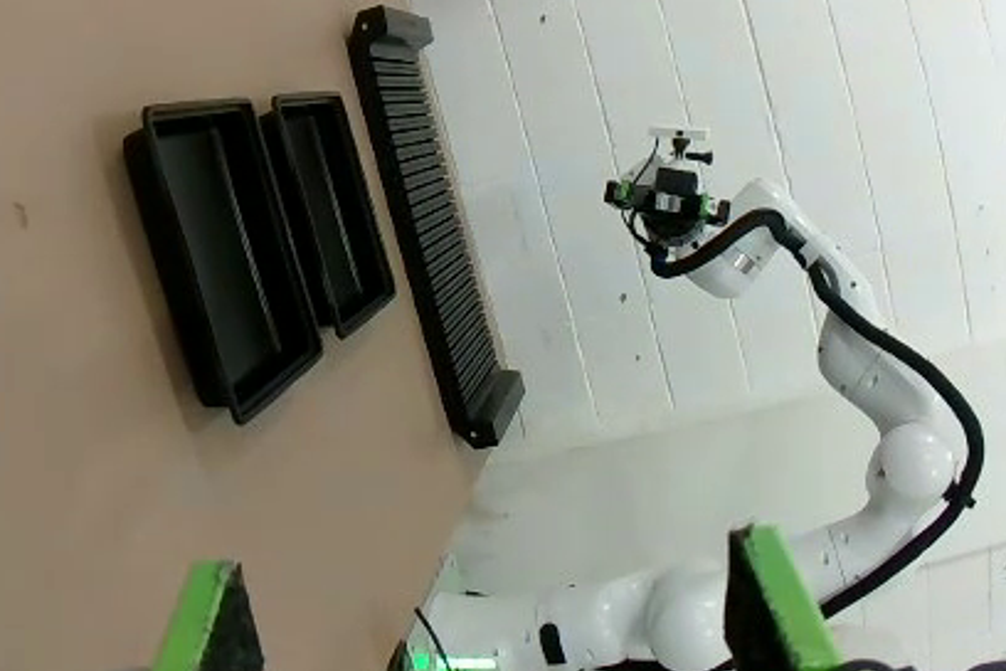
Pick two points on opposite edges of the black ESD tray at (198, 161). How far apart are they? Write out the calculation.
Physical size ~ 18.9 cm
Edge pixels: (181, 105), (267, 404)
Size in pixels = sqrt((267 - 181)**2 + (404 - 105)**2) = 311 px
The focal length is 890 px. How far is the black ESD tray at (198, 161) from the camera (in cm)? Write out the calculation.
Distance from the camera = focal length * physical size / size in pixels = 890 * 18.9 / 311 = 54.1 cm
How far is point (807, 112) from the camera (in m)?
1.979
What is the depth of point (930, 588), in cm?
214.3
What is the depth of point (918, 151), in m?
1.952
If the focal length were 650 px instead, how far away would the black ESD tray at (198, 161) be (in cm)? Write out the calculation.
Distance from the camera = focal length * physical size / size in pixels = 650 * 18.9 / 311 = 39.5 cm
